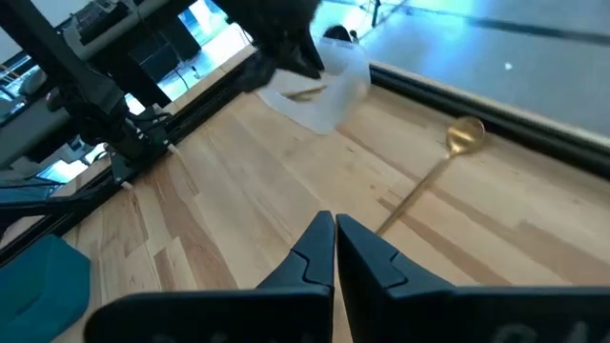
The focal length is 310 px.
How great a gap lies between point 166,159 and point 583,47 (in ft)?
5.962

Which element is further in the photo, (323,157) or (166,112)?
(166,112)

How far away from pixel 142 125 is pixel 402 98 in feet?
1.588

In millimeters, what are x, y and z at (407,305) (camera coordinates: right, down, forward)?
(15, 21, 50)

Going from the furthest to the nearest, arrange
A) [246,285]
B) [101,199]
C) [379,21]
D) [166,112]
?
[379,21], [166,112], [101,199], [246,285]

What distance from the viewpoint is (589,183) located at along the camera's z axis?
0.267 meters

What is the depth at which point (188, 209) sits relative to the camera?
18.45 inches

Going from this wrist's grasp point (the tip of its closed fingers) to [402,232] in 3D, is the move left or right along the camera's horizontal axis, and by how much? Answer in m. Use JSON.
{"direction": "right", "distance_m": 0.081}

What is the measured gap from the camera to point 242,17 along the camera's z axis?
0.364 m

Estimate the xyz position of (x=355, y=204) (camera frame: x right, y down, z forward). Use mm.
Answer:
(51, 36, 352)

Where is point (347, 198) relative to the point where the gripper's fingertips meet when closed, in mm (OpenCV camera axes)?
(32, 12, 254)

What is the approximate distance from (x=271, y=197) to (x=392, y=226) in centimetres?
16.8

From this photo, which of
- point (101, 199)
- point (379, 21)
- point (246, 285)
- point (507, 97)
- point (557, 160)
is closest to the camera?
point (557, 160)

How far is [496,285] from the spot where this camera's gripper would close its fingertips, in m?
0.212

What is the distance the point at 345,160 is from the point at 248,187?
0.146 meters

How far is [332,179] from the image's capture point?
1.279ft

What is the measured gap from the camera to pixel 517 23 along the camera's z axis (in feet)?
5.494

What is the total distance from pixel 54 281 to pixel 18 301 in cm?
15.4

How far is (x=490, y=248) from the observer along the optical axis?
0.268m

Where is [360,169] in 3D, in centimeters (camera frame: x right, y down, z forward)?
(6.1, -0.4, 38.1)

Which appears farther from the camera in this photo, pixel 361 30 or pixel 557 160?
pixel 361 30

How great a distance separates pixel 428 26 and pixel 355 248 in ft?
7.418

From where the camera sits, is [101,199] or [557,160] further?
[101,199]

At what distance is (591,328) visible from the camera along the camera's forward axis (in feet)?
0.122

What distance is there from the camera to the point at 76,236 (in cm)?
54.9

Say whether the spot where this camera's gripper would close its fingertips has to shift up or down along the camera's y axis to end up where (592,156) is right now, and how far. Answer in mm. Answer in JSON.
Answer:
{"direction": "up", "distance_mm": 32}

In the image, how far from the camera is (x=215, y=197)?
0.458 m
